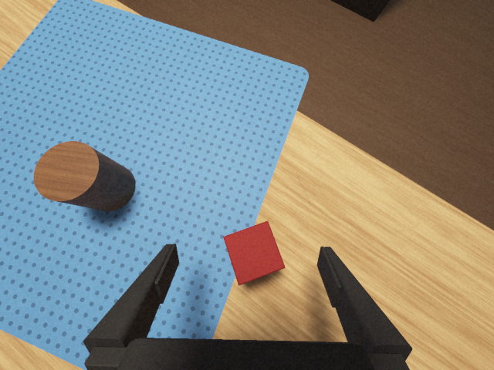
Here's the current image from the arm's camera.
does the point at column 225, row 109 fall within 10 inches of gripper tips
Yes or no?
Yes
Measure how far the cylinder is from the gripper's fingertips.
About 4.9 inches.
Please tell me the depth of the block as seen from the camera.
I'd say 5.9 inches.
The point at column 131, row 51 — how far ahead of the fingertips along the approach axis?
7.0 inches.
how much further forward from the gripper tips to the point at column 392, row 316
Roughly 0.5 inches.
On which side, left or right, of the fingers is the point at column 131, row 51?
My answer: left.
